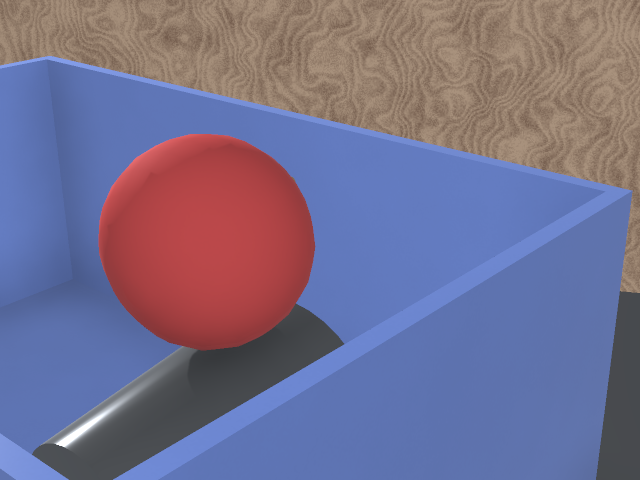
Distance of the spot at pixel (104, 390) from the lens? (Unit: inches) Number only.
16.0
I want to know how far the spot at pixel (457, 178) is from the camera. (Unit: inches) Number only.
12.7
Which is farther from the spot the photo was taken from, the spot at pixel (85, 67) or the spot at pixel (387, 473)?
spot at pixel (85, 67)
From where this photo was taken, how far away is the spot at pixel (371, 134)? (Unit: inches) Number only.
13.6
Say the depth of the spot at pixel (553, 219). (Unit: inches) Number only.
12.0
